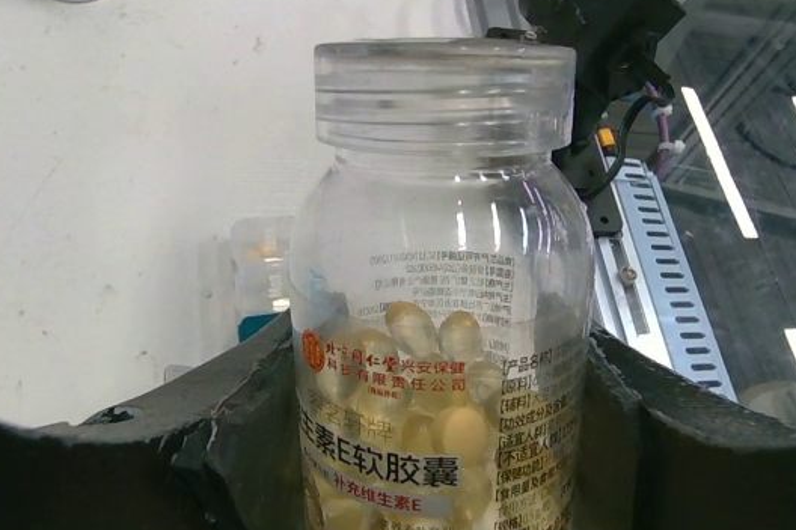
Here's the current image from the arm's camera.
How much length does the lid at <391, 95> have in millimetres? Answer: 37 mm
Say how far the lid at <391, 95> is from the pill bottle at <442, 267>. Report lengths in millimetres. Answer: 24 mm
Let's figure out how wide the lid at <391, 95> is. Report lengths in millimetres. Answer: 15 mm
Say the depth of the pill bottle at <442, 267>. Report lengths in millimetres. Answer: 82 mm
